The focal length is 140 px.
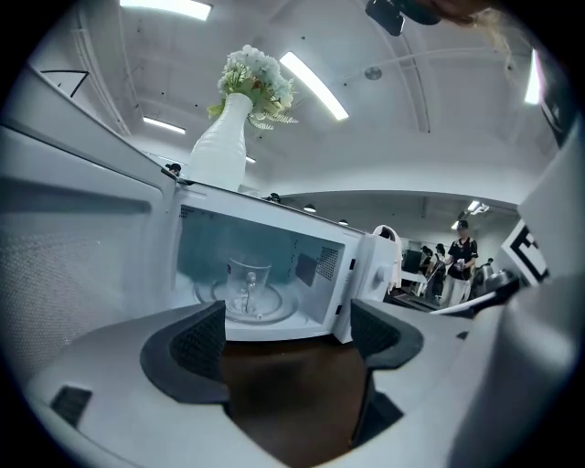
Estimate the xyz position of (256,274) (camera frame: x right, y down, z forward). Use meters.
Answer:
(-0.062, 0.071, 0.231)

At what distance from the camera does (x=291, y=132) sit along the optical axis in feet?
11.05

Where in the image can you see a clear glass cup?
(249, 289)

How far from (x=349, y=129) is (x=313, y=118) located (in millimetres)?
892

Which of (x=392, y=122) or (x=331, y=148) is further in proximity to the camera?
(x=331, y=148)

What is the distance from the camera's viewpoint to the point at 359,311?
7.0 centimetres

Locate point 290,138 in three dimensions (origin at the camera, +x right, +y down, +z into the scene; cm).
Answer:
(-5.5, -282.8, 360.5)

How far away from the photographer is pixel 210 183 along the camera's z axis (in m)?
0.20

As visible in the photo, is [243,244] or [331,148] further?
[331,148]

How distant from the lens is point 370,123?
7.332 feet

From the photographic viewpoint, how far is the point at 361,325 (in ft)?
0.21

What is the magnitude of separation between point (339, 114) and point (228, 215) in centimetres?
240.8

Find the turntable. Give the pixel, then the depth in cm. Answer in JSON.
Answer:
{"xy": [279, 306], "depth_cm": 29.7}

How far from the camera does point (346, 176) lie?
9.635ft

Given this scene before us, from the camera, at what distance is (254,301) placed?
248 mm

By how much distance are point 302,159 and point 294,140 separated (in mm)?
631

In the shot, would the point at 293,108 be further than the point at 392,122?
Yes

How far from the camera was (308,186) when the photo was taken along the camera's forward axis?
3.83m

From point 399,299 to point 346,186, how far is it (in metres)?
3.01
